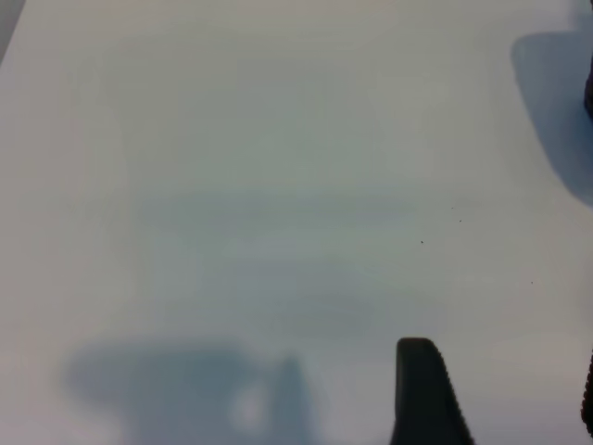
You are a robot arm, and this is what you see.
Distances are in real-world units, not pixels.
### I want to know how far point column 466, row 85 is from point column 300, row 307. Round it. Reply in plain English.
The distance is about 0.22 m.

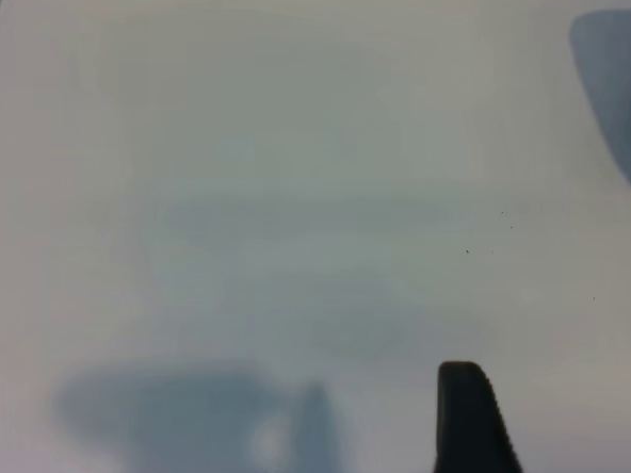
### I want to know how far point column 515, row 9 is from point column 528, row 129. Round it. Reply in plain English.
The distance is about 0.12 m.

